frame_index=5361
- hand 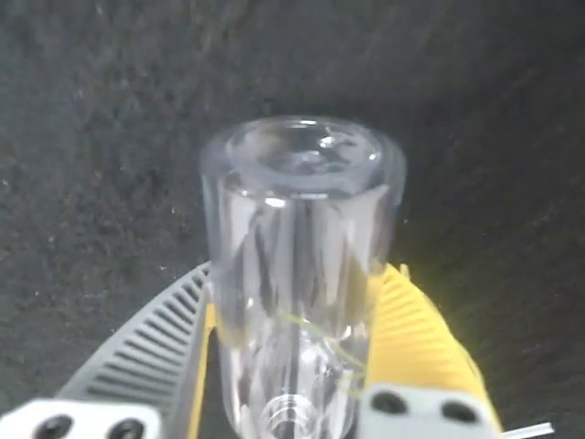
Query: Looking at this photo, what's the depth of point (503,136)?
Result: about 11.3 centimeters
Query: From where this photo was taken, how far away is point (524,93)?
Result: about 10.8 centimeters
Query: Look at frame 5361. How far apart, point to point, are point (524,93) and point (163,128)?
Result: about 9.4 centimeters
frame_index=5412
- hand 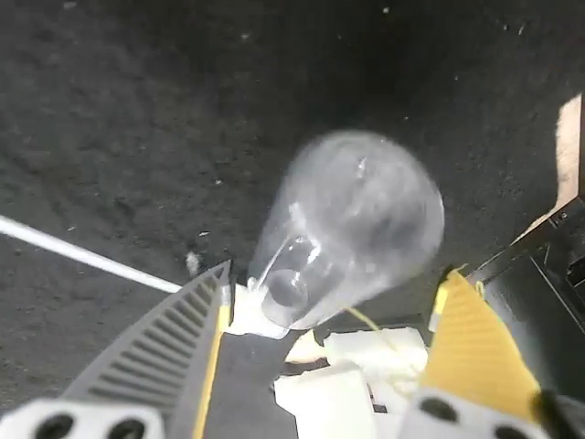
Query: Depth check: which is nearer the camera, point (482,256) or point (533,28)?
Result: point (533,28)
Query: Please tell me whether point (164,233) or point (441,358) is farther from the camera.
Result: point (164,233)
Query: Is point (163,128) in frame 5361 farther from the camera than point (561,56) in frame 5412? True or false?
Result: false
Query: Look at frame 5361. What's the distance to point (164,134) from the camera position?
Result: about 11.1 centimeters
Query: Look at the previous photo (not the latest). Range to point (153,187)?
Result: about 11.9 centimeters
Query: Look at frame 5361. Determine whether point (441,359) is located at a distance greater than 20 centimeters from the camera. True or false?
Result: false
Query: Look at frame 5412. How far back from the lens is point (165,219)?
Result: about 17.6 centimeters
